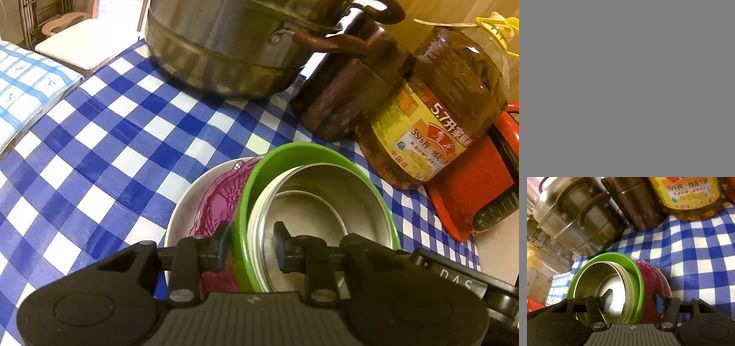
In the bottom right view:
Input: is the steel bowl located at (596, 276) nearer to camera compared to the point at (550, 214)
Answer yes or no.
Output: yes
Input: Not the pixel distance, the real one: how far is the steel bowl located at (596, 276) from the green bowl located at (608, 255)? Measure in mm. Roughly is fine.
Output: 48
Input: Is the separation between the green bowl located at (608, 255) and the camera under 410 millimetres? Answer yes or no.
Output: yes
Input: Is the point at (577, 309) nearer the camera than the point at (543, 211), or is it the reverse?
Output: point at (577, 309)
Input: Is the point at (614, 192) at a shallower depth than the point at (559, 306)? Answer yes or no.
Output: no
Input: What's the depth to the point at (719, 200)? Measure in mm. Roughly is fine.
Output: 186
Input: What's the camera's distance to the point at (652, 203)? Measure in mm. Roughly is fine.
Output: 280
